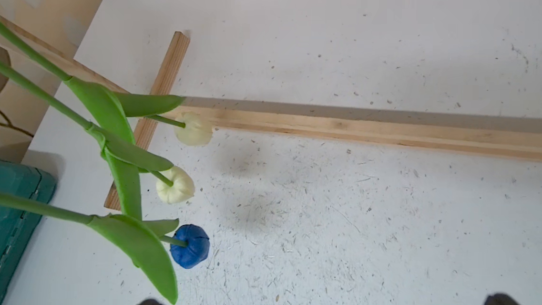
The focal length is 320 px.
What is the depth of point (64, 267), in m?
0.459
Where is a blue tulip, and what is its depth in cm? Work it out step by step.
Pixel: (188, 256)
Edge pixels: (178, 228), (199, 262)
Apparent size = sqrt((199 - 178)^2 + (262 - 228)^2) = 40 px
Physical size ≈ 3.5 cm
Distance from the camera = focal length * physical size / apparent size = 320 * 3.5 / 40 = 28.0 cm
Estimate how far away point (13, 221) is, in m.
0.472
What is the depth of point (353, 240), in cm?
33.3
